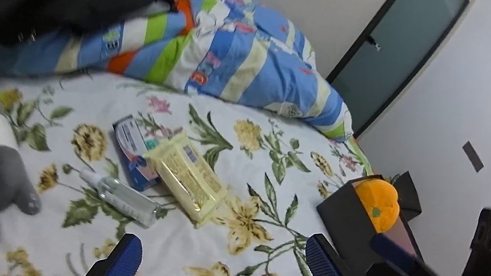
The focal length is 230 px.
Question: Were the orange plush exchanged with an item placed at the very middle of the picture, in which direction, right or left, would the orange plush be carried?
Answer: left

Question: To put a marker next to the orange plush on the side farthest from the pale yellow wipes pack, should it go on the left or right of the orange plush in the photo?
Answer: right

